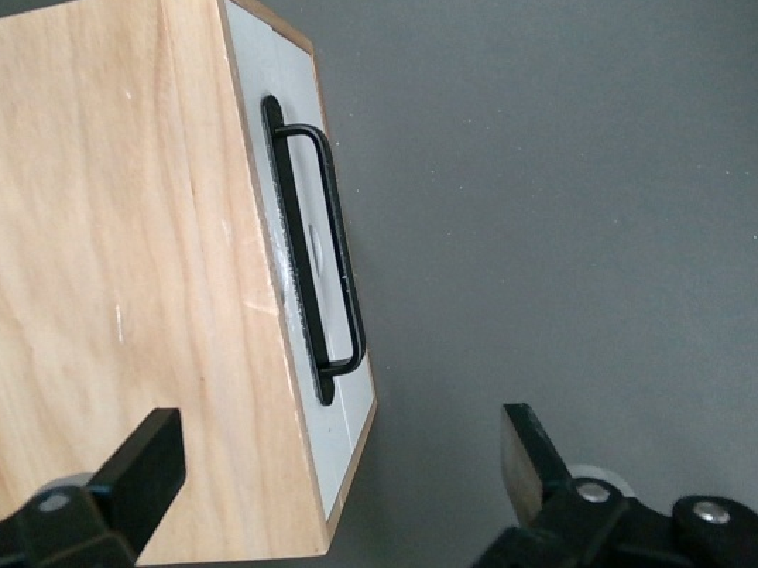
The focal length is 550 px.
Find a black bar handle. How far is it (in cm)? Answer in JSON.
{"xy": [278, 130], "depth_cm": 34.1}
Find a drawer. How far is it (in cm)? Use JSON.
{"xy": [122, 264], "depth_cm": 31.9}
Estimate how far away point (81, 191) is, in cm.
31.6
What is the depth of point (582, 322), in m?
0.494
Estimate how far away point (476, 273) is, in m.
0.502
